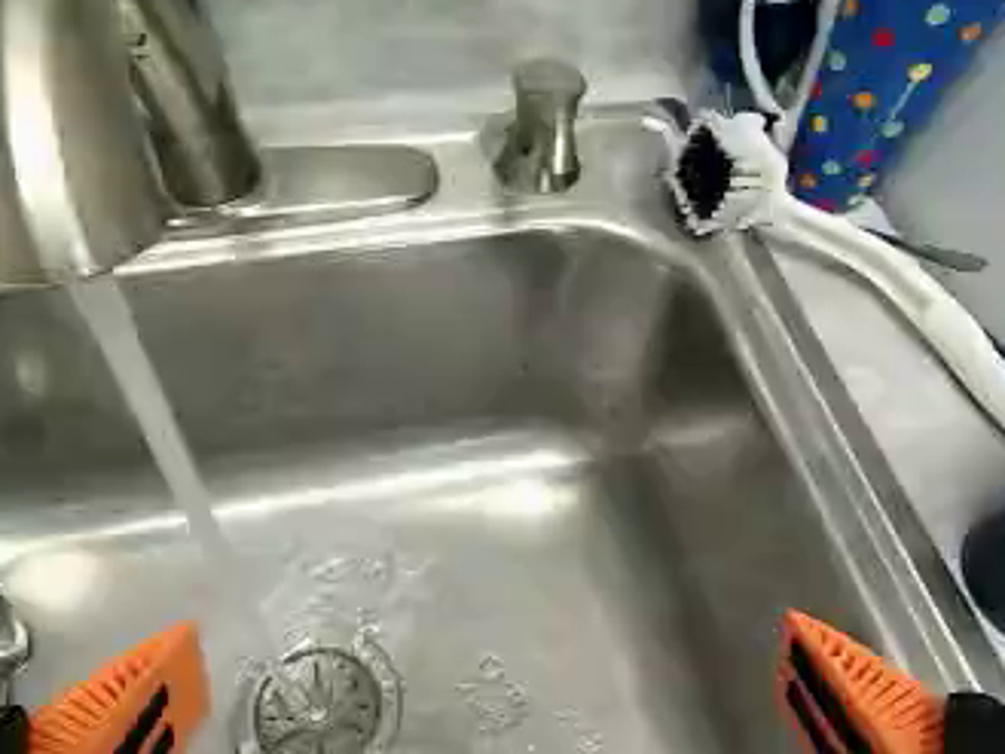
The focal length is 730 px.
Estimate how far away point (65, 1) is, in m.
0.17
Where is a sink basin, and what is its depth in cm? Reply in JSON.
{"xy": [539, 450], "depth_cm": 56.7}
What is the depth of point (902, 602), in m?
0.33
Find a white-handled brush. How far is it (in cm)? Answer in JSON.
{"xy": [722, 169], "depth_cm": 40.3}
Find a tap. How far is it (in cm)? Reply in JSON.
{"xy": [93, 123], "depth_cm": 17.4}
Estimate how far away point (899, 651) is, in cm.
32.4
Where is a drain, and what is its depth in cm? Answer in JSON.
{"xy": [316, 725], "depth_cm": 49.7}
